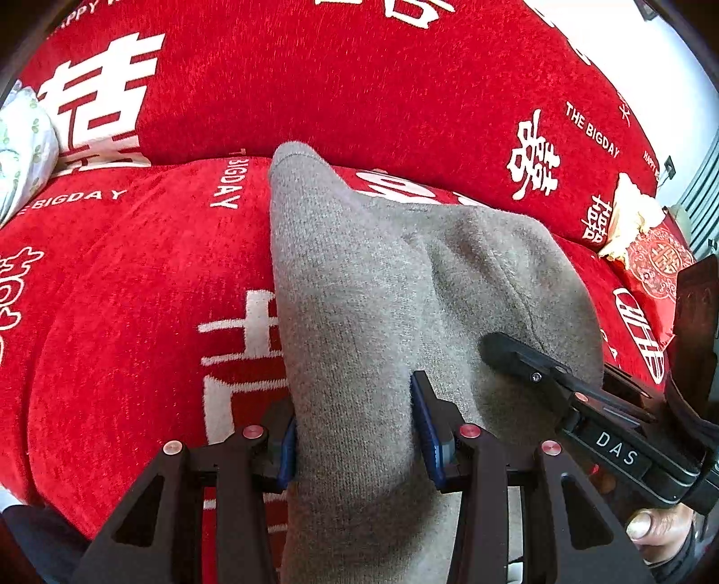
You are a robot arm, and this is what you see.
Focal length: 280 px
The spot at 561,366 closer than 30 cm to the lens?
yes
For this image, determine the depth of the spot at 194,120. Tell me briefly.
That's 29.4 cm.
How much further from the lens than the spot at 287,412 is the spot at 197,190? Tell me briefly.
It's 19.1 cm deeper.
